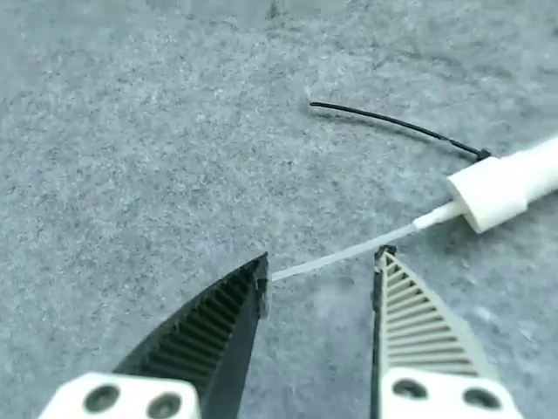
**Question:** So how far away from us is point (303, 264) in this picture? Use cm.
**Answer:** Roughly 16.5 centimetres.

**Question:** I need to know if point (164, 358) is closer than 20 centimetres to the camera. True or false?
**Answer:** True.

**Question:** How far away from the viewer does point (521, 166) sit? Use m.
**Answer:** Roughly 0.130 metres.

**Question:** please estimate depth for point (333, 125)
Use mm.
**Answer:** Roughly 177 millimetres.

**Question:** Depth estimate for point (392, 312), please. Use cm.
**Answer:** Roughly 10.1 centimetres.

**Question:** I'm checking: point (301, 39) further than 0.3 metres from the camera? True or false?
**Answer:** False.

